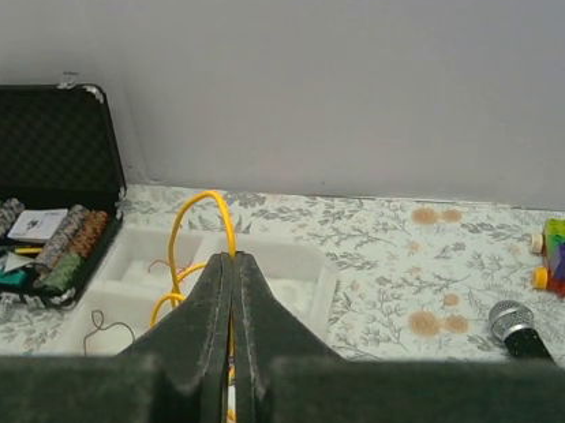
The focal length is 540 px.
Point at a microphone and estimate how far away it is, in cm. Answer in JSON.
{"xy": [512, 319], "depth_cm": 63.6}
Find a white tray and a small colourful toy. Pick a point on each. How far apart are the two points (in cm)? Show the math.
White tray: pixel (111, 314), depth ≈ 76.6 cm
Small colourful toy: pixel (562, 273), depth ≈ 67.2 cm
Difference across the image ≈ 59.6 cm
Depth difference = 76.6 - 67.2 = 9.4 cm
Straight-line distance = √(difference across the image² + depth difference²) = √(59.6² + 9.4²) = 60.3 cm
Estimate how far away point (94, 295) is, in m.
0.746
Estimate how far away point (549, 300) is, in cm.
69.3
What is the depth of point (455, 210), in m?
0.841
